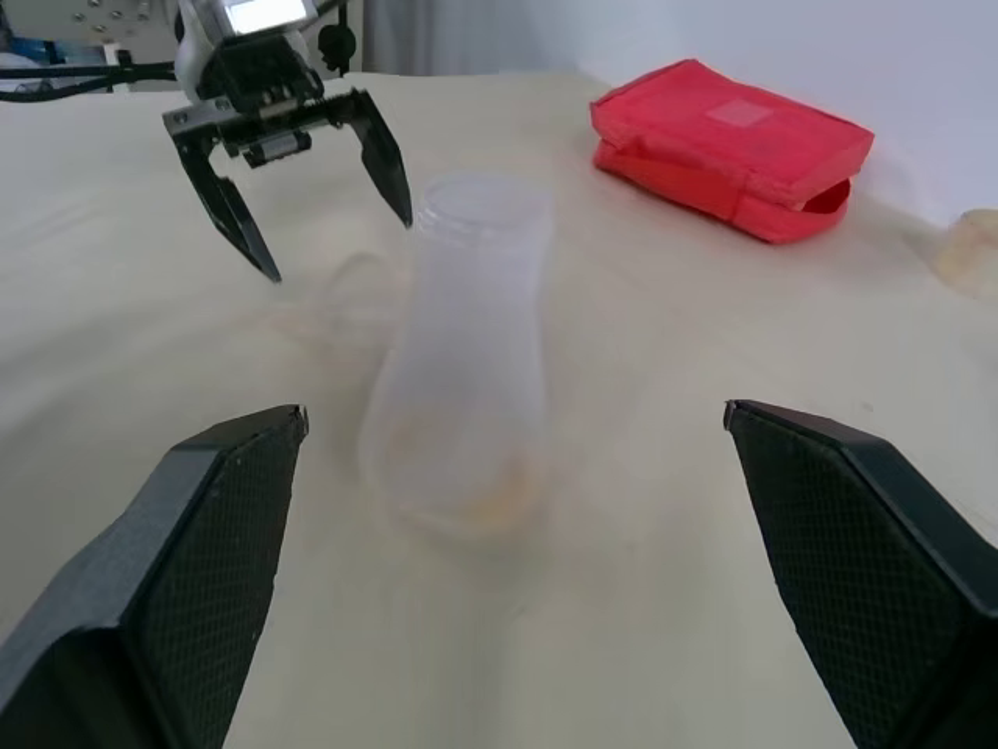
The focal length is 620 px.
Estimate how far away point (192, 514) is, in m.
0.065
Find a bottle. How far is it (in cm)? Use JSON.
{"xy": [473, 266], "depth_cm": 21.9}
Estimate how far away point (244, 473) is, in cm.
7.7
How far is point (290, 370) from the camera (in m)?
0.338
